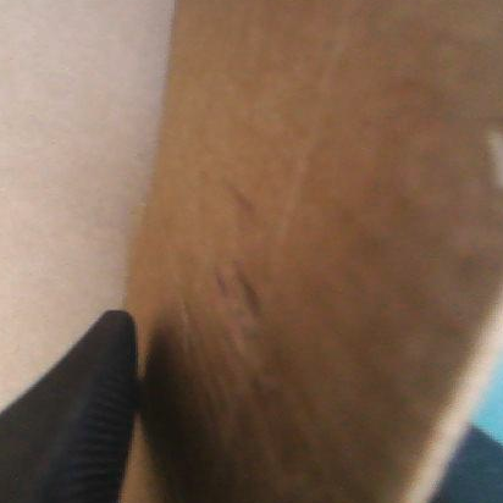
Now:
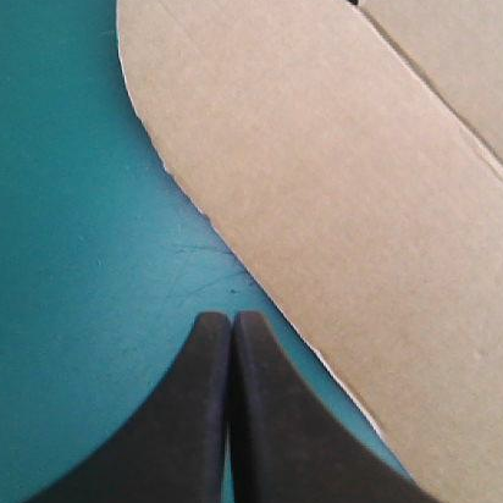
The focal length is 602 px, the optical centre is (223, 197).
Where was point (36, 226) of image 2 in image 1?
out of view
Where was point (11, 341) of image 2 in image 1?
out of view
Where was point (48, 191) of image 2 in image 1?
out of view
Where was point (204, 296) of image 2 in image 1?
out of view
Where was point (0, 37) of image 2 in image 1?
out of view
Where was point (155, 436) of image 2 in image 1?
on the gripper
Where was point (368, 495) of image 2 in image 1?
on the gripper
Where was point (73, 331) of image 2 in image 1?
out of view
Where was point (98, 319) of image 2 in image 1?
out of view
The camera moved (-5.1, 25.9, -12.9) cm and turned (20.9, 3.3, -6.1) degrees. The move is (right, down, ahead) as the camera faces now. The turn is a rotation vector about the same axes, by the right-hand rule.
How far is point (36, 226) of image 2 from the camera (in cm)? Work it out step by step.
In image 1: out of view, so can't triangulate
Estimated depth ~ 26.3 cm
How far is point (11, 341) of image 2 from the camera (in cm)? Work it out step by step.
In image 1: out of view, so can't triangulate
Estimated depth ~ 25.8 cm
